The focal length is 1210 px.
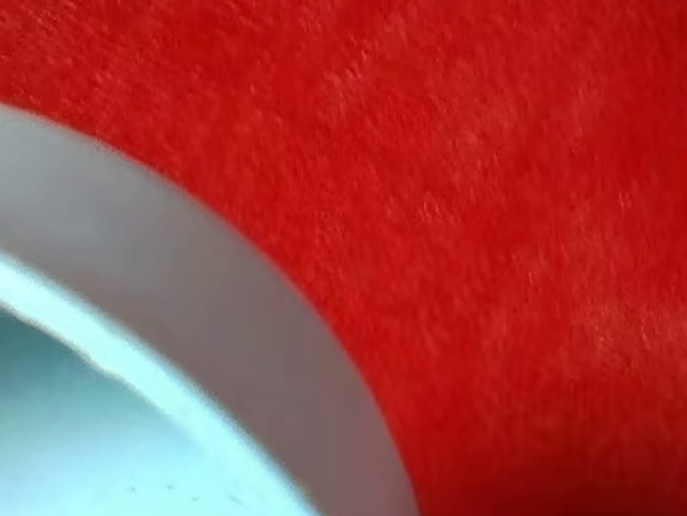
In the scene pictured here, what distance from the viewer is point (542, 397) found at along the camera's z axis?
0.297 metres

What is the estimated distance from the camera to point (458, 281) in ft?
0.978

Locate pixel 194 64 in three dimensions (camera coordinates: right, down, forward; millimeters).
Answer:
(-37, -48, 306)

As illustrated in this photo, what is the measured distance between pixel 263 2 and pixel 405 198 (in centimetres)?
5.8

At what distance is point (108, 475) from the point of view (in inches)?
5.52

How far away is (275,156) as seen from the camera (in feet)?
0.999

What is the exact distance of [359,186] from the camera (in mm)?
301

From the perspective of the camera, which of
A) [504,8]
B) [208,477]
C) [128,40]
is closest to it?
[208,477]

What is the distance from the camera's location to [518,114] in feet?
0.948

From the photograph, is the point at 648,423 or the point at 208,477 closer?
the point at 208,477

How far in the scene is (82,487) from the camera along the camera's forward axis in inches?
5.55

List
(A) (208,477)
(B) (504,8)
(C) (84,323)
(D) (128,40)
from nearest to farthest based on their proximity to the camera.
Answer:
(C) (84,323)
(A) (208,477)
(B) (504,8)
(D) (128,40)

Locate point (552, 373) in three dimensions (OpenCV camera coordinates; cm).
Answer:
(5.1, 2.8, 29.6)

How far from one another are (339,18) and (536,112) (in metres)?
0.053

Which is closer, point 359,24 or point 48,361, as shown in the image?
point 48,361

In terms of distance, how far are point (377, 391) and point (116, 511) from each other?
0.561ft

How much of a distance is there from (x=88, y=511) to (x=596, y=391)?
0.178m

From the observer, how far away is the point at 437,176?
29.6cm

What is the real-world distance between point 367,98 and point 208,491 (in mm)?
173

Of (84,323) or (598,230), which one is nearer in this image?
(84,323)

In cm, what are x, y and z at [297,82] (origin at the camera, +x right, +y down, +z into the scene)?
(-1.1, -4.3, 30.1)

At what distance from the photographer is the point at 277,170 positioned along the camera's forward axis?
12.01 inches
